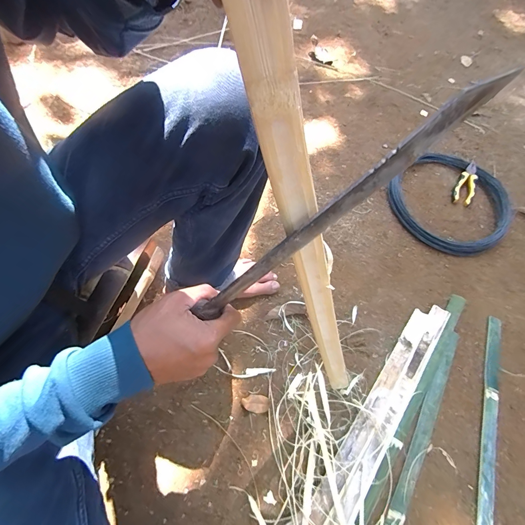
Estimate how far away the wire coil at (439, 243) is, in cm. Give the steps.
Endpoints: (388, 202), (511, 203)
True size ≈ 32.0 cm
Size in pixels = √((511 - 388)² + (203 - 202)²) = 123 px
Focal length ≈ 300 px
Depth = focal length · true size / size in pixels = 300 · 32.0 / 123 = 78.0 cm
